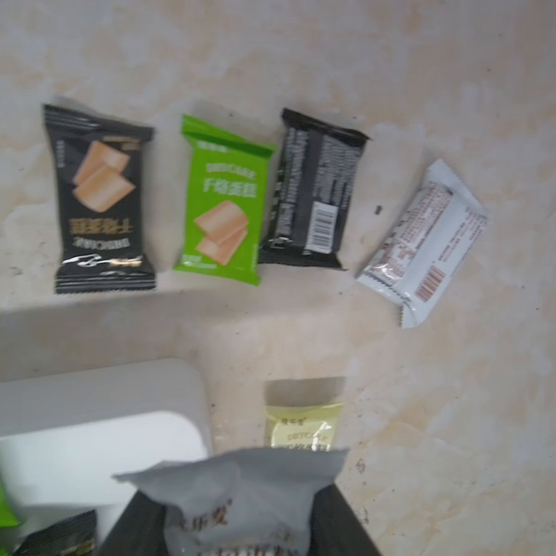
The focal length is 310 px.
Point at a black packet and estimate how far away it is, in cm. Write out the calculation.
Location: (323, 149)
Edges: (275, 186), (350, 198)
Size in pixels = √((350 − 275)² + (198 − 186)²) = 76 px
Physical size ≈ 4.4 cm
Distance = focal length × physical size / size in pixels = 310 × 4.4 / 76 = 17.9 cm
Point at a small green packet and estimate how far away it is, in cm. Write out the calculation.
Location: (230, 161)
Edges: (187, 196), (264, 205)
Size in pixels = √((264 − 187)² + (205 − 196)²) = 78 px
Physical size ≈ 4.3 cm
Distance = focal length × physical size / size in pixels = 310 × 4.3 / 78 = 17.1 cm
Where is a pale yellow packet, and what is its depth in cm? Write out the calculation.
Location: (298, 427)
Edges: (266, 427), (336, 427)
Size in pixels = 336 − 266 = 70 px
Physical size ≈ 4.6 cm
Distance = focal length × physical size / size in pixels = 310 × 4.6 / 70 = 20.4 cm
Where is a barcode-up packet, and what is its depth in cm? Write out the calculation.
Location: (409, 271)
Edges: (395, 226), (458, 266)
Size in pixels = √((458 − 395)² + (266 − 226)²) = 75 px
Physical size ≈ 4.7 cm
Distance = focal length × physical size / size in pixels = 310 × 4.7 / 75 = 19.4 cm
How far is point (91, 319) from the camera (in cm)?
18.7
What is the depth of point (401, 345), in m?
0.217
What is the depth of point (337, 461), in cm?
7.5
